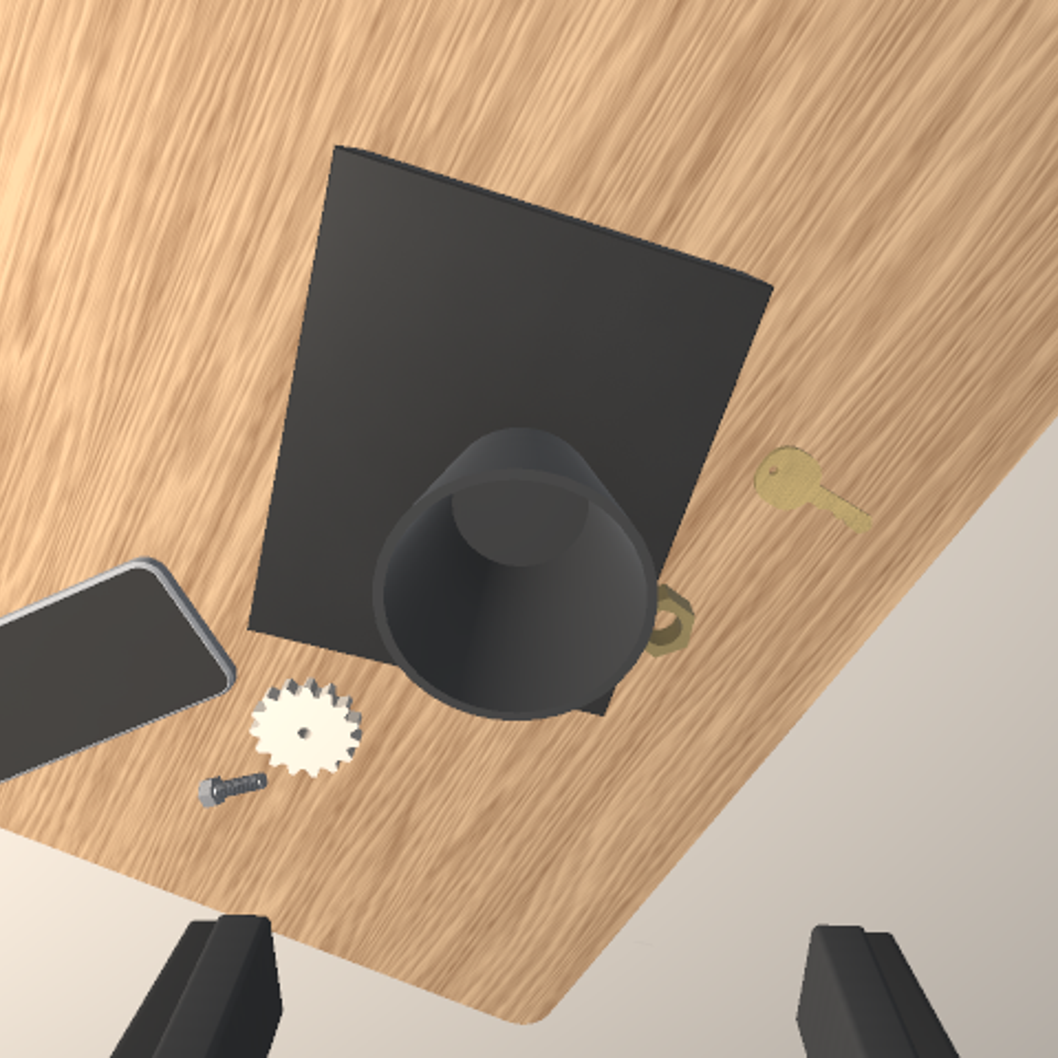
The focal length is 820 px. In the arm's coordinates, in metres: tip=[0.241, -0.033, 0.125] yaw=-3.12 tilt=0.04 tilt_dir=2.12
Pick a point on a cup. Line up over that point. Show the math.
Cup: pixel (516, 583)
Spot straight below the gripper: (537, 486)
Error right in the picture ≈ -0.008 m
Error up in the picture ≈ -0.033 m
Picture right, in the arm's axes = (cos(yaw), sin(yaw)) = (cos(-3.12), sin(-3.12)) = (-1.000, -0.022)
Picture up, in the arm's axes = (-sin(yaw), cos(yaw)) = (0.022, -1.000)
Move = error right · picture right + error up · picture up = -0.008 · (-1.000, -0.022) + (-0.033) · (0.022, -1.000) = (0.007, 0.033) m
Target = tip + move = (0.241, -0.033) + (0.007, 0.033) = (0.248, 0.000) m
Distance to move = √(0.007² + 0.033²) = 0.034 m
Lined up before the move (within 0.02 m)? 0.034 ≥ 0.02, so no
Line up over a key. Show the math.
Key: pixel (803, 486)
Spot straight below the gripper: (537, 486)
Error right in the picture ≈ 0.109 m
Error up in the picture ≈ -0.015 m
Picture right, in the arm's axes = (cos(yaw), sin(yaw)) = (cos(-3.12), sin(-3.12)) = (-1.000, -0.022)
Picture up, in the arm's axes = (-sin(yaw), cos(yaw)) = (0.022, -1.000)
Move = error right · picture right + error up · picture up = 0.109 · (-1.000, -0.022) + (-0.015) · (0.022, -1.000) = (-0.109, 0.013) m
Target = tip + move = (0.241, -0.033) + (-0.109, 0.013) = (0.132, -0.020) m
Distance to move = √((-0.109)² + 0.013²) = 0.110 m
Lined up before the move (within 0.02 m)? 0.110 ≥ 0.02, so no
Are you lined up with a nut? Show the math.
Nut: pixel (675, 629)
Spot straight below the gripper: (537, 486)
Error right in the picture ≈ 0.061 m
Error up in the picture ≈ -0.081 m
Picture right, in the arm's axes = (cos(yaw), sin(yaw)) = (cos(-3.12), sin(-3.12)) = (-1.000, -0.022)
Picture up, in the arm's axes = (-sin(yaw), cos(yaw)) = (0.022, -1.000)
Move = error right · picture right + error up · picture up = 0.061 · (-1.000, -0.022) + (-0.081) · (0.022, -1.000) = (-0.063, 0.080) m
Target = tip + move = (0.241, -0.033) + (-0.063, 0.080) = (0.178, 0.047) m
Distance to move = √((-0.063)² + 0.080²) = 0.102 m
Lined up (within 0.02 m)? 0.102 ≥ 0.02, so no
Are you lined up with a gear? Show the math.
Gear: pixel (307, 726)
Spot straight below the gripper: (537, 486)
Error right in the picture ≈ -0.104 m
Error up in the picture ≈ -0.134 m
Picture right, in the arm's axes = (cos(yaw), sin(yaw)) = (cos(-3.12), sin(-3.12)) = (-1.000, -0.022)
Picture up, in the arm's axes = (-sin(yaw), cos(yaw)) = (0.022, -1.000)
Move = error right · picture right + error up · picture up = -0.104 · (-1.000, -0.022) + (-0.134) · (0.022, -1.000) = (0.101, 0.136) m
Target = tip + move = (0.241, -0.033) + (0.101, 0.136) = (0.342, 0.103) m
Distance to move = √(0.101² + 0.136²) = 0.169 m
Lined up (within 0.02 m)? 0.169 ≥ 0.02, so no
